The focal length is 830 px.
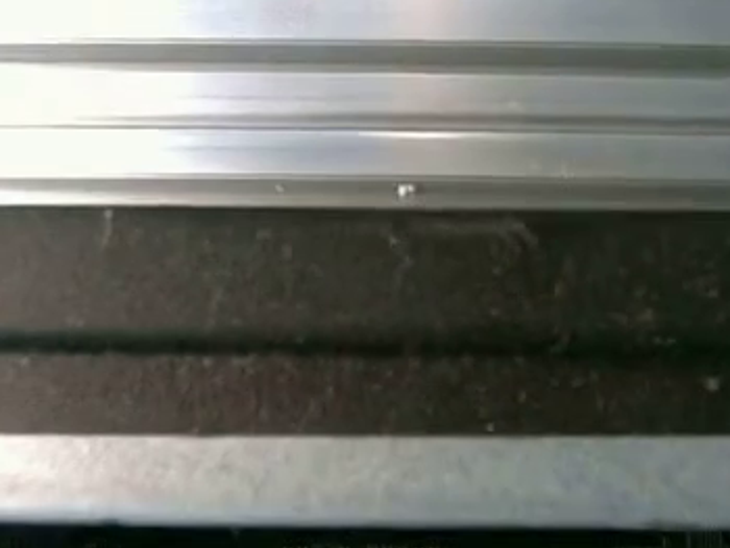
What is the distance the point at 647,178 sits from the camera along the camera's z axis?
0.737 ft

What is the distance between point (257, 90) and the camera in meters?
0.23

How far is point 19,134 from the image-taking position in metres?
0.23

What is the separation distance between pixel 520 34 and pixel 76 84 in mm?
125

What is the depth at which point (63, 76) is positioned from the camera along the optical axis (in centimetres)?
23.5

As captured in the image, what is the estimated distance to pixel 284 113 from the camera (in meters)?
0.23

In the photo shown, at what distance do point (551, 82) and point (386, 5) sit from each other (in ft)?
0.17

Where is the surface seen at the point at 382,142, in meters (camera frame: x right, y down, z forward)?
(0.005, -0.036, 0.229)

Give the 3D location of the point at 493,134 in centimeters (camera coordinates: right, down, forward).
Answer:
(3.5, -3.8, 22.8)

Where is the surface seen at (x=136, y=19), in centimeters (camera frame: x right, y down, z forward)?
(-6.4, -7.1, 23.8)

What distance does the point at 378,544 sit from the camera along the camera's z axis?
0.19 metres

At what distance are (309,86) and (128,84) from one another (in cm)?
5.0

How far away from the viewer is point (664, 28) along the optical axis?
0.765 ft

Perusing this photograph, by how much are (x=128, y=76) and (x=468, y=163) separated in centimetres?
9.7

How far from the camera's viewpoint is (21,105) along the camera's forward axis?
0.766 ft

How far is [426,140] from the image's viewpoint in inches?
9.00

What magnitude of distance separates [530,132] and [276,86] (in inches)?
2.81

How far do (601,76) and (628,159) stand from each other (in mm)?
25
